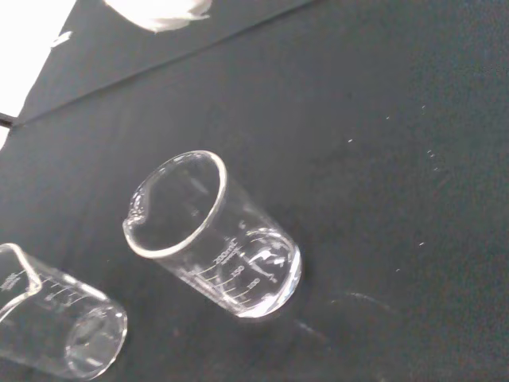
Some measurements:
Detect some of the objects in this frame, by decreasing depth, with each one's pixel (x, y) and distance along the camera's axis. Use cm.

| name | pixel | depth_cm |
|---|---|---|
| clear glass beaker | [52, 321] | 32.4 |
| clear glass beaker | [189, 216] | 29.9 |

